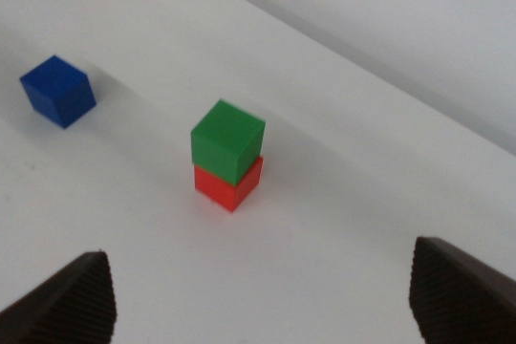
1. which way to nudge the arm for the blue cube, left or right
left
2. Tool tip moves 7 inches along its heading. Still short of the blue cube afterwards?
yes
